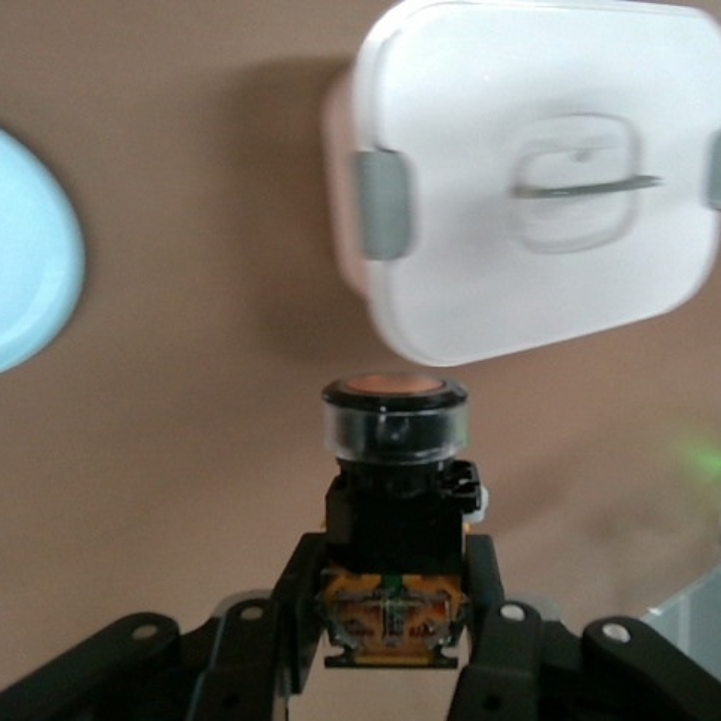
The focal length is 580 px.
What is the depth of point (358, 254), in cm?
43.0
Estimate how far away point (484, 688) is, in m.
0.088
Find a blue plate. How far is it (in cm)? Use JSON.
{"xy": [14, 241], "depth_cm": 39.6}
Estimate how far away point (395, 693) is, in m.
0.727
